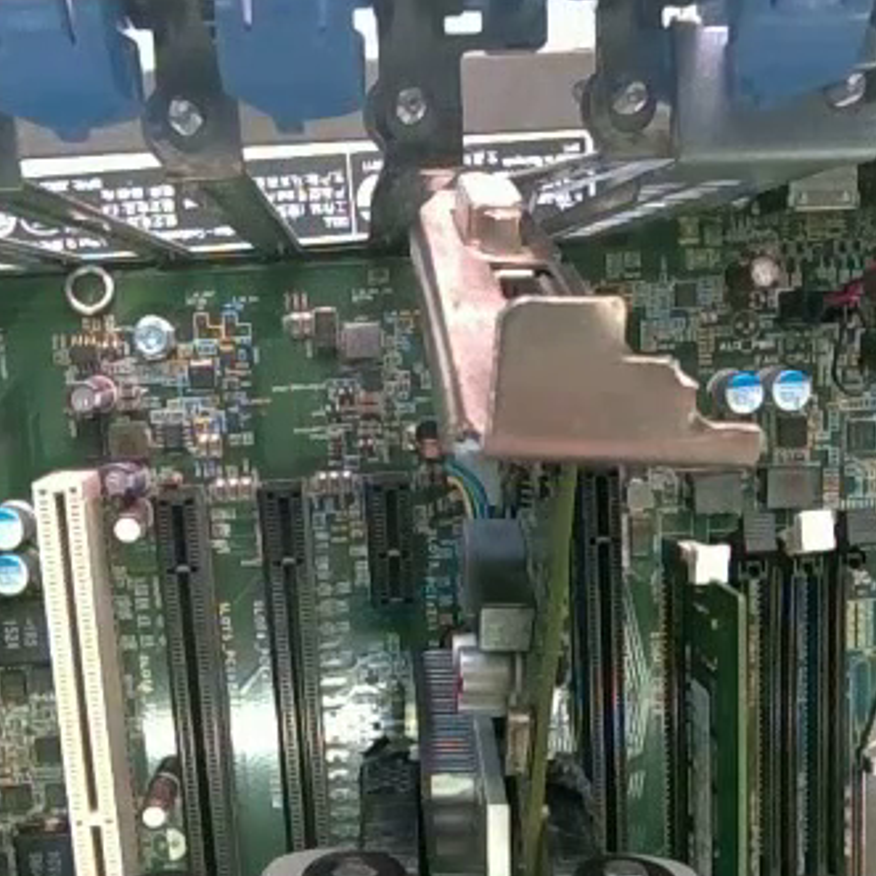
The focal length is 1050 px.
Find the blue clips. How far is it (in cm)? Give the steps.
Location: (289, 46)
Edge pixels: (217, 59), (363, 55)
Size in pixels = √((363 - 217)² + (59 - 55)²) = 146 px
Physical size ≈ 1.2 cm
Depth = focal length × physical size / size in pixels = 1050 × 1.2 / 146 = 8.6 cm
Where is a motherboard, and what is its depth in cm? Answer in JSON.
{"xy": [289, 377], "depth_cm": 20.5}
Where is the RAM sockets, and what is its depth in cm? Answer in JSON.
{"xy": [766, 665], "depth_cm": 21.6}
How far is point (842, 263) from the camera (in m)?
0.203
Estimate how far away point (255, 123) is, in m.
0.103
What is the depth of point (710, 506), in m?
0.209
